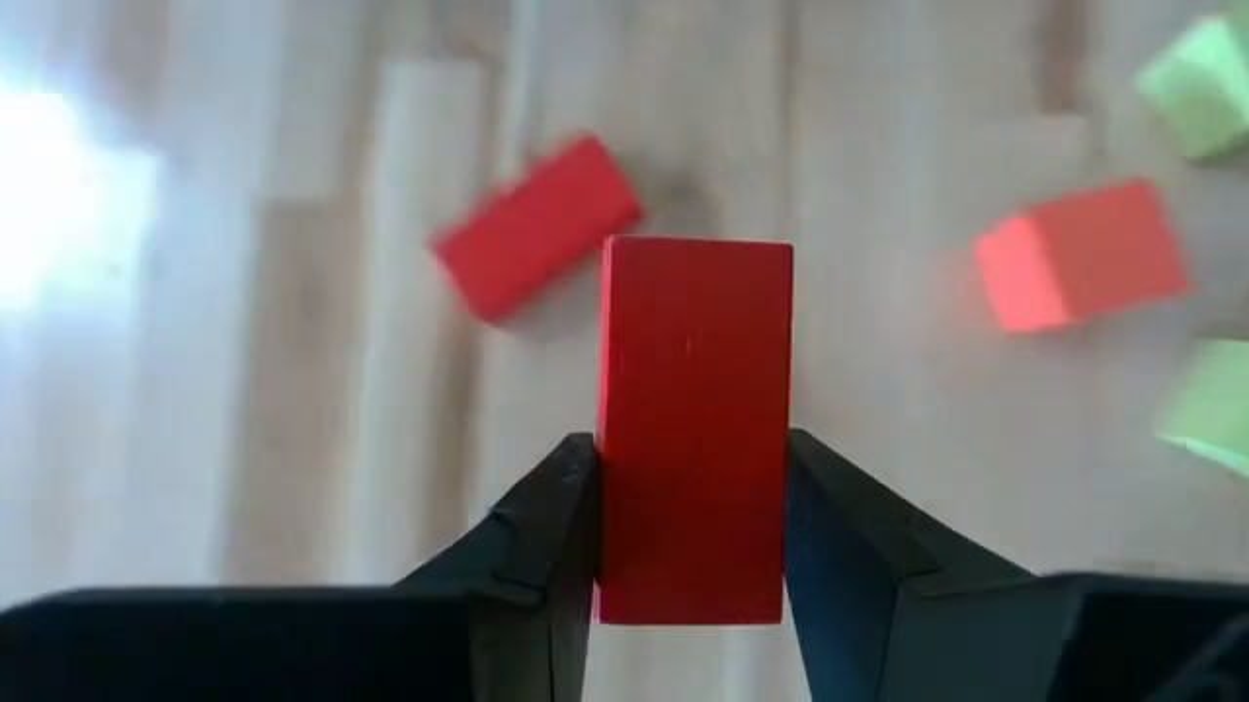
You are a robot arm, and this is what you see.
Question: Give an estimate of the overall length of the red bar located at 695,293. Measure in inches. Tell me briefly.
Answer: My estimate is 2.3 in.

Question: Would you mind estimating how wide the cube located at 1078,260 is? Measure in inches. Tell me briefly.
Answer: Just about 1.2 in.

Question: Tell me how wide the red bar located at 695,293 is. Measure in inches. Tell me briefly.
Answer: About 1.1 in.

